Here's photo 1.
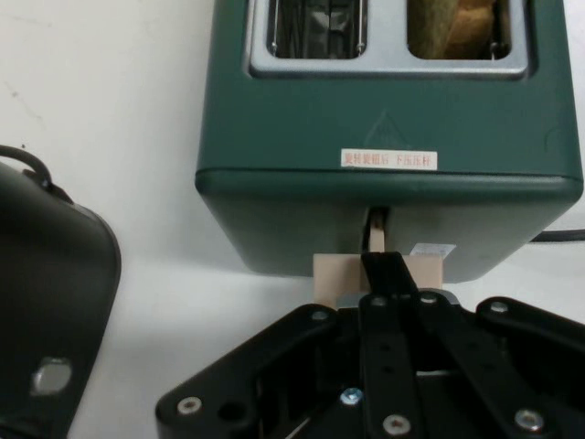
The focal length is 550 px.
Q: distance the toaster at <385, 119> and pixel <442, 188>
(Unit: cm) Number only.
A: 2.9
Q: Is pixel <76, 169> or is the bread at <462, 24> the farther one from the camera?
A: pixel <76, 169>
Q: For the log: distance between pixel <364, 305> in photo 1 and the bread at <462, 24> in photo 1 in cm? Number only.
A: 11.9
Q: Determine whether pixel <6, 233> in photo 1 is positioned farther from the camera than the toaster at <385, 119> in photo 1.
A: yes
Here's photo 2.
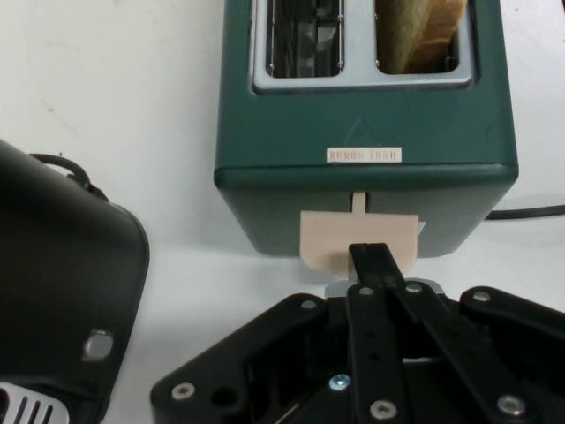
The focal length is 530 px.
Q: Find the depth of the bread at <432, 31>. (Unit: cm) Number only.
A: 23.3
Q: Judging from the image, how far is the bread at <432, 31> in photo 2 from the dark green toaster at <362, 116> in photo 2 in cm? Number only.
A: 5.0
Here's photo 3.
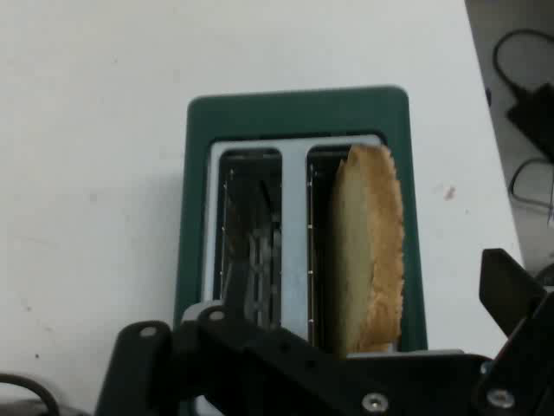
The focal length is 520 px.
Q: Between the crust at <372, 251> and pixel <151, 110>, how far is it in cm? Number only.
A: 36.0
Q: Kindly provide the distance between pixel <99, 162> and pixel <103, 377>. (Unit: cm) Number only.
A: 19.6
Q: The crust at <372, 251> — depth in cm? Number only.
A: 21.2
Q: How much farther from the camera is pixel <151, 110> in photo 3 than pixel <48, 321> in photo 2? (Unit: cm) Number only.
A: 24.0
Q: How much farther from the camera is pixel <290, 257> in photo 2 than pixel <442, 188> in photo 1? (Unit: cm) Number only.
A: 19.6
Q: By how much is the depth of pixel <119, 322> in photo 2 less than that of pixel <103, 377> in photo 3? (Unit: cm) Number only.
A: 7.5
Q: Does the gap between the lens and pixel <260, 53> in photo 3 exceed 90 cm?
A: no
